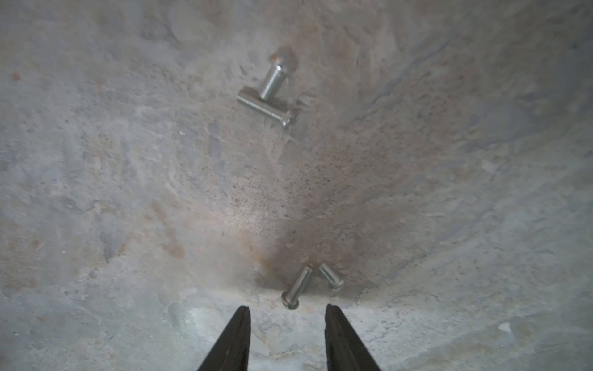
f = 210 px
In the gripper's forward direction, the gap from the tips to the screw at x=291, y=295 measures 1.5 centimetres.
